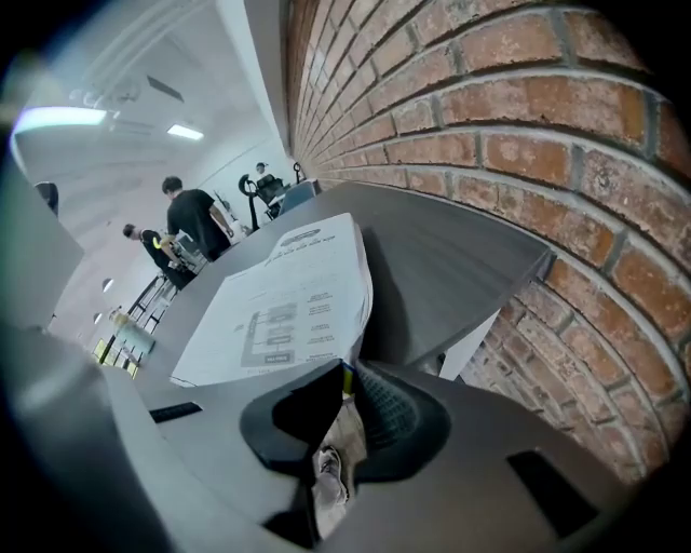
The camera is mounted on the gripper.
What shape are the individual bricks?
The bricks are rectangular, though the lens makes them look curved.
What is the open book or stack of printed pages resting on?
It is resting on the dark grey table.
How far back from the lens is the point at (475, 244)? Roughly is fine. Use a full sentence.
The point at (475, 244) sits 15 cm from the camera.
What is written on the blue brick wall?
The brick wall is reddish-orange, with no visible writing.
